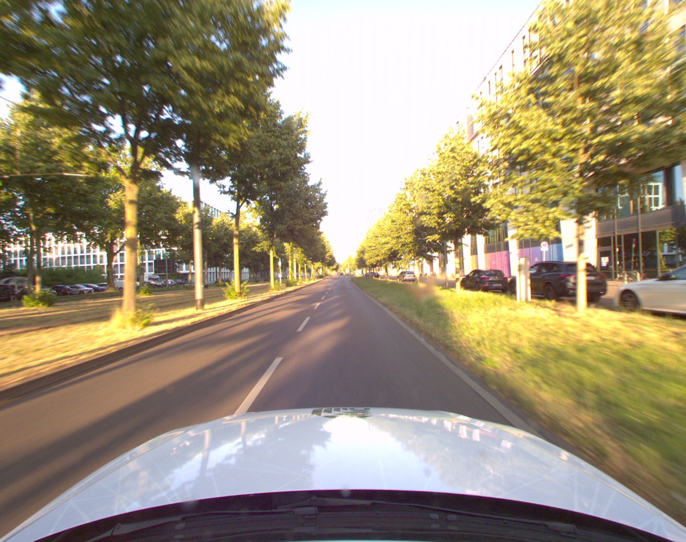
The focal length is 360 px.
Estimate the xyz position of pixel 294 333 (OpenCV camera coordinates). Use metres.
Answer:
(-1.25, 1.57, 9.10)

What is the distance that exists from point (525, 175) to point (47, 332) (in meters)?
13.8

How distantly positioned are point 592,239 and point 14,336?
3355cm

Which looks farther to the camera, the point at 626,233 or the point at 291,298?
the point at 626,233

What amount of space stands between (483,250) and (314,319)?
4273cm

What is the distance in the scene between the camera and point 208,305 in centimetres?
1685

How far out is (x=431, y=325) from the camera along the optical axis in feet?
30.1

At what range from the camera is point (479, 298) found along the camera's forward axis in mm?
14609

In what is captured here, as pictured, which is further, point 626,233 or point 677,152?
point 626,233

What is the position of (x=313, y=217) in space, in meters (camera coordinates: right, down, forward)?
(-2.29, -4.00, 27.25)

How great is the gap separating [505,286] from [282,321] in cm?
1488

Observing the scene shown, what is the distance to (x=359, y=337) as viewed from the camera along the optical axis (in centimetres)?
829

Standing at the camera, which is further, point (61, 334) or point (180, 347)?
point (61, 334)

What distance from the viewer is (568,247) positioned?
3080 cm

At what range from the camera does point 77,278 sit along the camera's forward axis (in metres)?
61.8

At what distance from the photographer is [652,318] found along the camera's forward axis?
833 centimetres

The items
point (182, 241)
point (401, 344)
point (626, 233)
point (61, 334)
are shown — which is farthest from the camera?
point (182, 241)

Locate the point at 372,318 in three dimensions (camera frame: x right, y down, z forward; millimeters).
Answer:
(918, 1523, 11537)

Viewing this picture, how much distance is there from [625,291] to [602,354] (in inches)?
243

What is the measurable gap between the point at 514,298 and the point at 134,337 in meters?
12.9

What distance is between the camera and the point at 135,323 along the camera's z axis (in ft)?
30.3

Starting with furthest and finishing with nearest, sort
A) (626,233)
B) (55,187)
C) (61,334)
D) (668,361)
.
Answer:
(626,233) → (55,187) → (61,334) → (668,361)

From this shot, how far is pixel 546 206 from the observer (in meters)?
11.0
